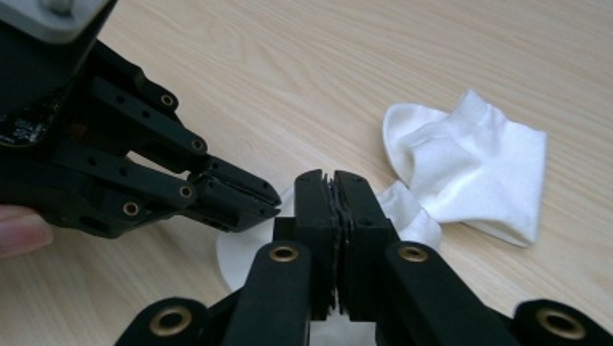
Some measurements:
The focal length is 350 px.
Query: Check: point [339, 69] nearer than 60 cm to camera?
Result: Yes.
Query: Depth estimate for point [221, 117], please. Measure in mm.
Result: Around 234 mm.
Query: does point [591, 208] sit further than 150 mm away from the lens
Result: Yes.
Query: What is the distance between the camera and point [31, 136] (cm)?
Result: Around 9.5 cm.
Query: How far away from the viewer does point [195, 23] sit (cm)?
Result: Around 30.4 cm.
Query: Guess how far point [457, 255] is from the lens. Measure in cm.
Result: Around 18.1 cm.
